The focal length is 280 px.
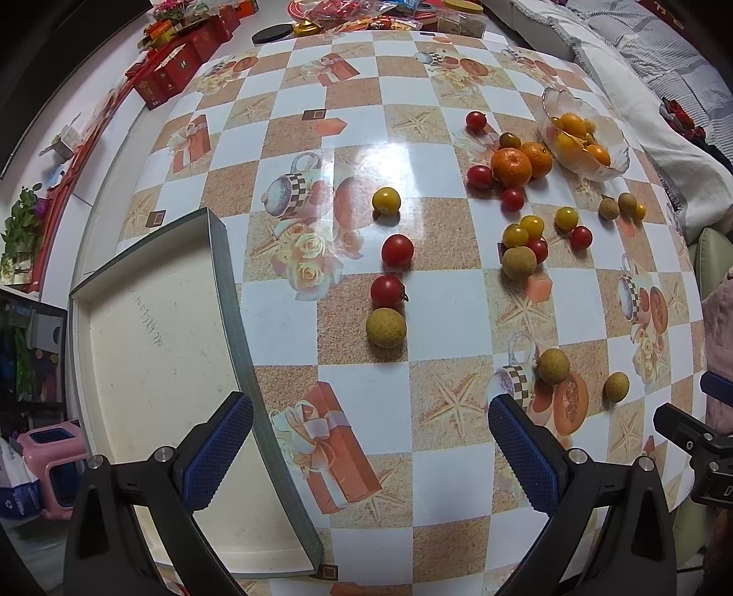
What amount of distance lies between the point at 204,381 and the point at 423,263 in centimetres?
19.5

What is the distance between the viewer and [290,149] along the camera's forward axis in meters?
0.239

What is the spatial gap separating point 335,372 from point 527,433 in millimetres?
143

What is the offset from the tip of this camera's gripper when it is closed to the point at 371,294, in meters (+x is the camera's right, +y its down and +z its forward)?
(0.002, -0.047, 0.062)

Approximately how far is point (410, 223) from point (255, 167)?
0.535 feet

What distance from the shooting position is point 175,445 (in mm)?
179

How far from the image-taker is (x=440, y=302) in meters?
0.203

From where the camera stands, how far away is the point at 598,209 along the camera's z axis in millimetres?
211

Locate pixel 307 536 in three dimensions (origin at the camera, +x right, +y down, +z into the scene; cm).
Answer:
(-4.4, 15.8, 15.1)

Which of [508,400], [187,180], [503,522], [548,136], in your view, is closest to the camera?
[508,400]

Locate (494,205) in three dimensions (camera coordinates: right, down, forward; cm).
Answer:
(10.9, -9.4, 21.8)

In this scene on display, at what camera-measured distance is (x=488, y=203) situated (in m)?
0.219

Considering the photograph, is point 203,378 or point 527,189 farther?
point 527,189

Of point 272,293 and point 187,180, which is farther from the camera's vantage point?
point 187,180

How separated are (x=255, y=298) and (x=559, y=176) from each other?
320 mm

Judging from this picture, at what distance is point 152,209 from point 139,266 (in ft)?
0.235

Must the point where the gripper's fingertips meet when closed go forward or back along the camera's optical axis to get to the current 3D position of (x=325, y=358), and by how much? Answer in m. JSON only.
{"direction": "forward", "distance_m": 0.068}

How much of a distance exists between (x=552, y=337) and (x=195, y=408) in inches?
11.49

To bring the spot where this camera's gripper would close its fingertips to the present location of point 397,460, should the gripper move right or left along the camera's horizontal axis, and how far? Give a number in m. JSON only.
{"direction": "right", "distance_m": 0.020}

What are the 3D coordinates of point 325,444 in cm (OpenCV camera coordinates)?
(-3.1, 9.4, 18.6)

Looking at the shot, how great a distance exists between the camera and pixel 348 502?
0.579ft

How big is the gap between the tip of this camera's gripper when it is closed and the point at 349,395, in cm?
6.8

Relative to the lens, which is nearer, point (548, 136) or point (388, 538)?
point (388, 538)

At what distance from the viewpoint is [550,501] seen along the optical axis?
0.174 feet

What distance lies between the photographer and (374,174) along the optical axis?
0.745 feet

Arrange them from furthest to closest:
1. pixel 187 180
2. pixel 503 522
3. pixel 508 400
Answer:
pixel 187 180, pixel 503 522, pixel 508 400

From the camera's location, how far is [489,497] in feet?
0.562
